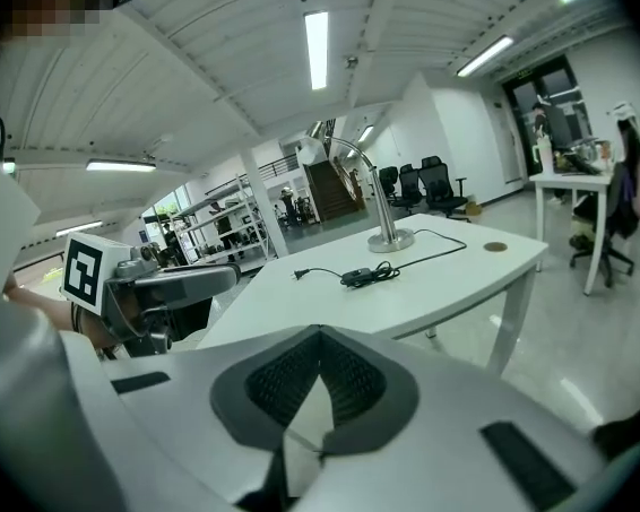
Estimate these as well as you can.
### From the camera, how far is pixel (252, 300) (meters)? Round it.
approximately 0.49 m

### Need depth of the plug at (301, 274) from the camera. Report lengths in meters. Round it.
approximately 0.51 m

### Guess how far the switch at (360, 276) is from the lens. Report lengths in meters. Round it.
approximately 0.35 m

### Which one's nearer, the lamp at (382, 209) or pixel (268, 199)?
the lamp at (382, 209)

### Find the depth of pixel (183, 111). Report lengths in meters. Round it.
approximately 1.51 m

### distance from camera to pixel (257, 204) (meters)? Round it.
approximately 3.48 m

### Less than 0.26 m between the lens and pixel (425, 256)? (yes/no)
no

